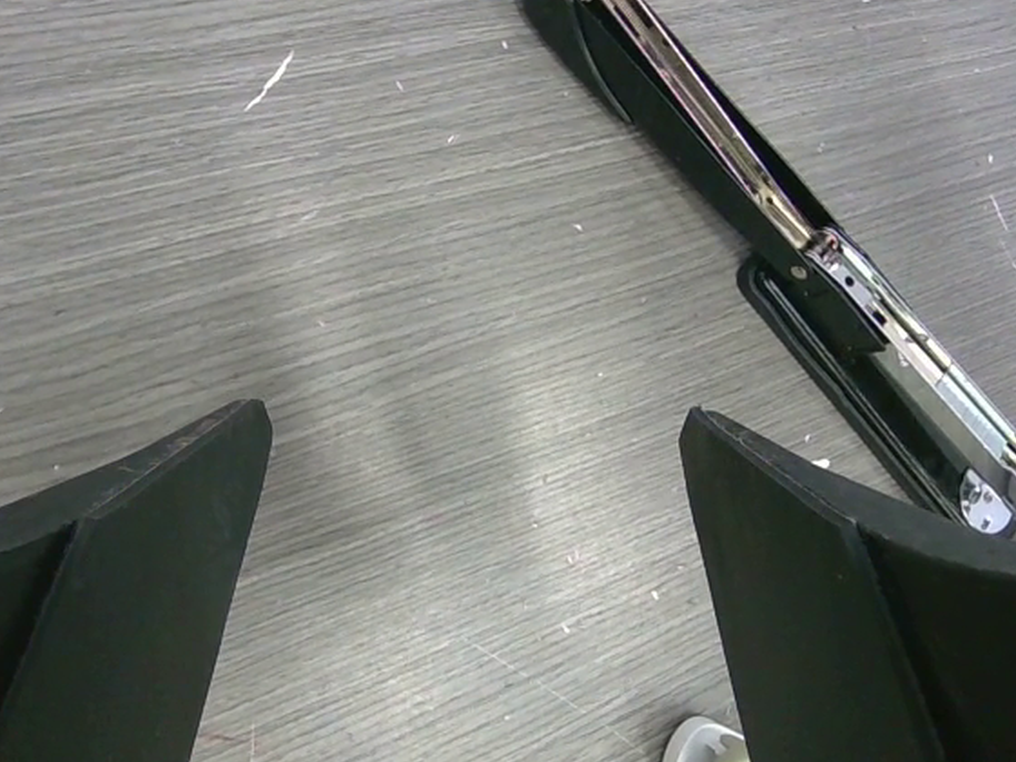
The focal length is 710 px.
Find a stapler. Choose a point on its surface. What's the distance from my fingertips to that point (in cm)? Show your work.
Where the fingertips would meet: at (472, 419), depth ≈ 14.9 cm
Stapler: at (940, 436), depth ≈ 26.5 cm
Forward = object depth − fingertip depth = 26.5 − 14.9 = 11.6 cm
Right of the fingertips ≈ 17.5 cm
Down from the fingertips ≈ 2.0 cm
Total distance = √(forward² + right² + down²) = √(11.6² + 17.5² + 2.0²) = 21.1 cm
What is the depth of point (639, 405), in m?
0.25
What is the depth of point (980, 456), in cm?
26.3
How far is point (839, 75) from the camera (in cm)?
29.7
